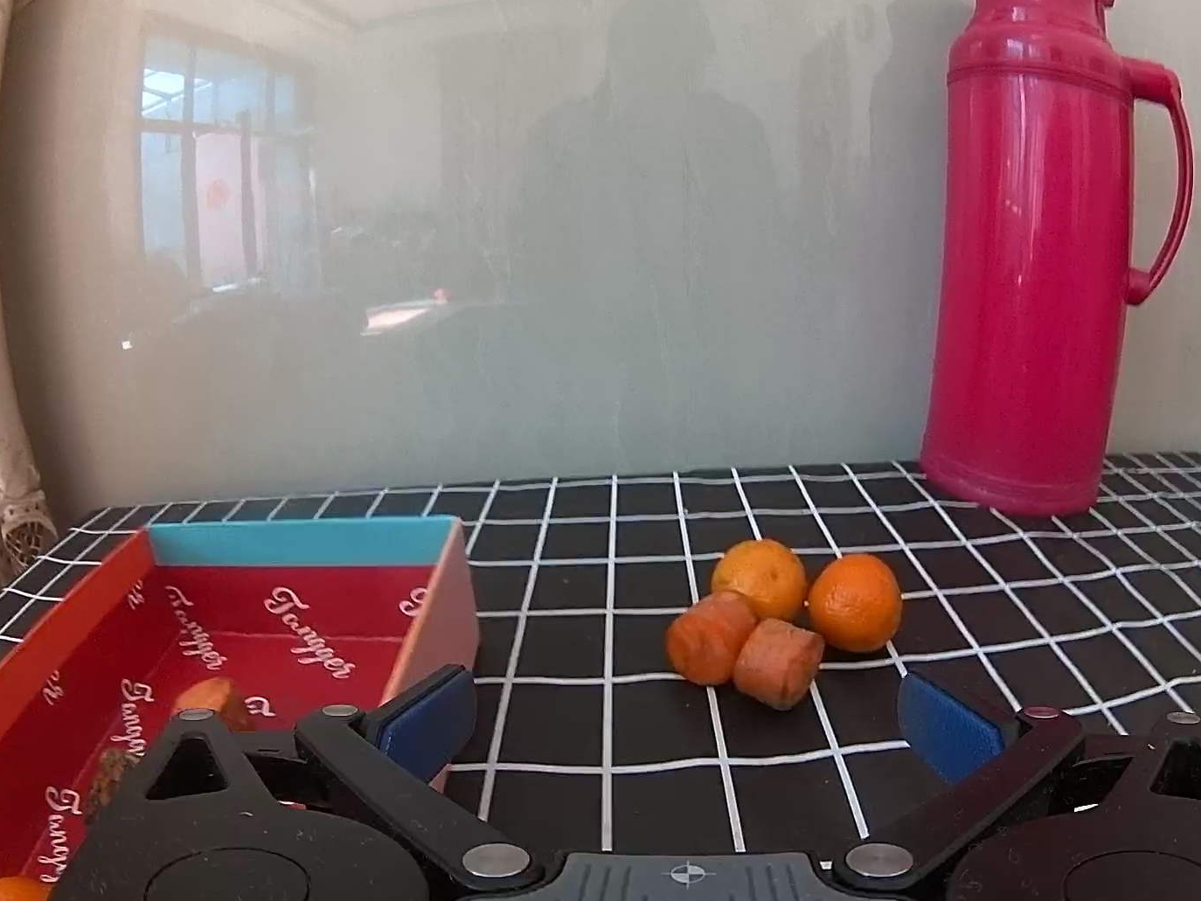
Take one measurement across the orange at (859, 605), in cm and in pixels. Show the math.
True size ~ 3.7 cm
Endpoints: (824, 570), (891, 637)
Size in the image = sqrt((891 - 824)**2 + (637 - 570)**2) = 95 px
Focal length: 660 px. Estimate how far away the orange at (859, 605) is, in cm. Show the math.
Depth = focal length * true size / size in the image = 660 * 3.7 / 95 = 25.7 cm
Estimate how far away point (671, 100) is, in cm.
36.3
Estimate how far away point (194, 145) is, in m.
0.32
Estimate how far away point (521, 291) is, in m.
0.41
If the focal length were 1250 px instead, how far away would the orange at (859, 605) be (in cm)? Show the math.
Depth = focal length * true size / size in the image = 1250 * 3.7 / 95 = 48.7 cm
